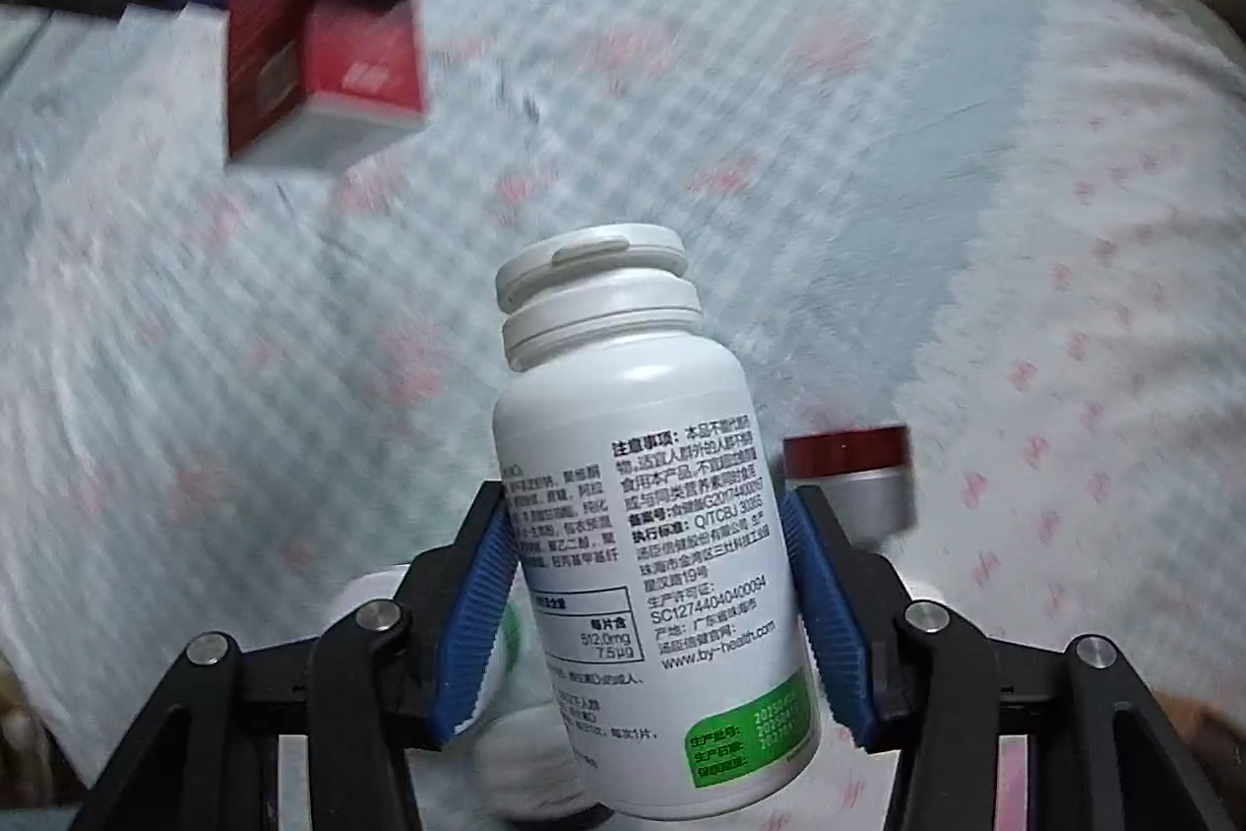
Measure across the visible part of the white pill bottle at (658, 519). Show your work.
Actual size ≈ 4.5 cm
Edges: (521, 552), (772, 492)
Apparent size = √((772 − 521)² + (552 − 492)²) = 258 px
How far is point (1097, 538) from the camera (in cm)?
21.9
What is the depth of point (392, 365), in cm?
25.0
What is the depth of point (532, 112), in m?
0.28
